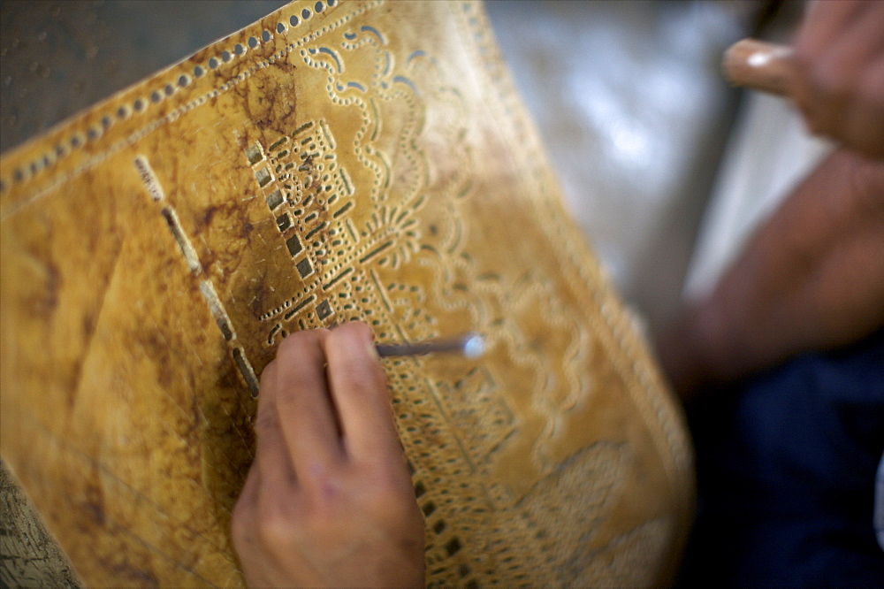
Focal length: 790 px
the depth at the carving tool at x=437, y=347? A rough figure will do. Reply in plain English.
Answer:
The carving tool at x=437, y=347 sits about 40 centimeters away.
